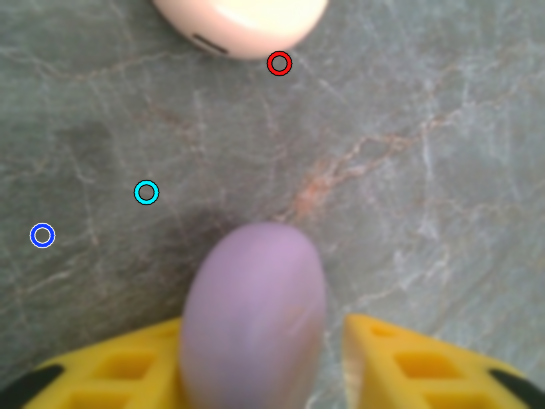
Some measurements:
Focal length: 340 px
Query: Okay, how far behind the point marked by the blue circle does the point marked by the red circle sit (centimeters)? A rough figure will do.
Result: 3 centimeters.
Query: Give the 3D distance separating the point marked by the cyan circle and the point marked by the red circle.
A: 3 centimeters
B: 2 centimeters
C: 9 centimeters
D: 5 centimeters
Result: D: 5 centimeters
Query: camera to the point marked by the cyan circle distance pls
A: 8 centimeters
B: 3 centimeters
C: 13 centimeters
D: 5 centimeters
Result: A: 8 centimeters
